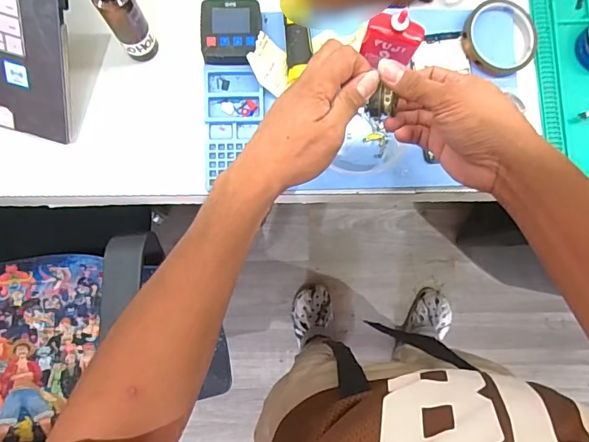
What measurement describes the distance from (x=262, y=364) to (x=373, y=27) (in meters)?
1.050

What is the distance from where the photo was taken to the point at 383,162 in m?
0.525

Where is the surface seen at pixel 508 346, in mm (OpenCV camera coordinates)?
(612, 358, 1261)

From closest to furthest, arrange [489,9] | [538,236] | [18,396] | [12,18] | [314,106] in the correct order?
[538,236] → [314,106] → [12,18] → [489,9] → [18,396]

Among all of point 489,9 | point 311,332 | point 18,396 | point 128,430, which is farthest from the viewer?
point 311,332

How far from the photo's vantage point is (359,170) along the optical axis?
1.727 ft

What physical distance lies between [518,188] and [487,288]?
1038 millimetres

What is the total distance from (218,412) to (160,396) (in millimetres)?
1060

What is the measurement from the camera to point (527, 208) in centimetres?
32.8

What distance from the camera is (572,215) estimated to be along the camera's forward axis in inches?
12.00

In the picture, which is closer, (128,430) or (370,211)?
(128,430)

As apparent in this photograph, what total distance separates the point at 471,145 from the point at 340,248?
98.0 cm

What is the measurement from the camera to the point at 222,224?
34.9 cm

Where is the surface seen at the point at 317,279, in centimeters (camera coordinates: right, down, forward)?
(6.9, 17.1, 130.1)

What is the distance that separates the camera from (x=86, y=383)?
297 mm

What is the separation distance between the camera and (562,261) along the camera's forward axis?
1.031 feet

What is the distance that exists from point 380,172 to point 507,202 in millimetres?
199

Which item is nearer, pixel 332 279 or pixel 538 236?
pixel 538 236

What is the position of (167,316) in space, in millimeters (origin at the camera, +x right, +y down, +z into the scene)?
(-91, 69, 319)

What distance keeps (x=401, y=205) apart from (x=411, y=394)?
3.352 ft

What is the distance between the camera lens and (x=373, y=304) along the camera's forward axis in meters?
1.294

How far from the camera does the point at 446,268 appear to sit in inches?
50.95

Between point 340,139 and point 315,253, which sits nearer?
point 340,139
